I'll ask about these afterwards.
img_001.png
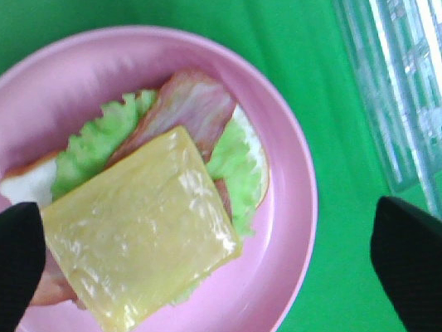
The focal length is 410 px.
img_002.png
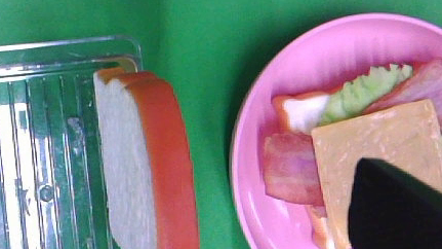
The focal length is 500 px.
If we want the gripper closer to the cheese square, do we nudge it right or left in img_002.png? right
